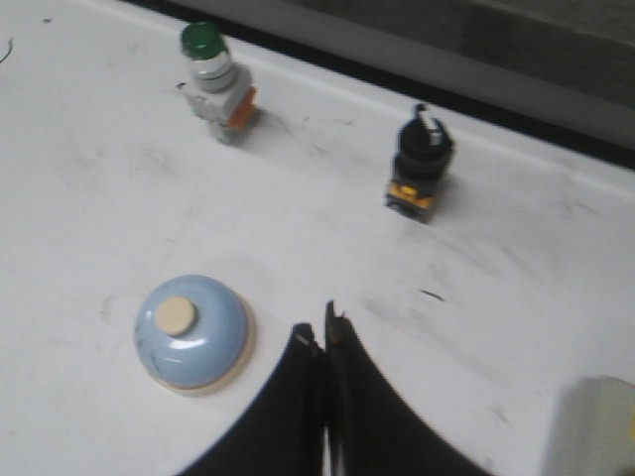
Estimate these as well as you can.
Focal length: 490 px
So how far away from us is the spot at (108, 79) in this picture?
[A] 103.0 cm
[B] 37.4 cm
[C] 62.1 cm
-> [B] 37.4 cm
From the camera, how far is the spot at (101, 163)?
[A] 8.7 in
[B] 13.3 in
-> [B] 13.3 in
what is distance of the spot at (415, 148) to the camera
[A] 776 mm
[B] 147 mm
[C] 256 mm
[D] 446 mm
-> [C] 256 mm
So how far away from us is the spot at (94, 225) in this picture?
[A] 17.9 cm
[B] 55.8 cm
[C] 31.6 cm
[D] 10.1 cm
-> [C] 31.6 cm
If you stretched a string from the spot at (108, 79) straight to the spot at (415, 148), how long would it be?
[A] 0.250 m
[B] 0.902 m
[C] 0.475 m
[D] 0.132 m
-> [A] 0.250 m
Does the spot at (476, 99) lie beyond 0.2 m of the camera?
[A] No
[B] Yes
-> [B] Yes
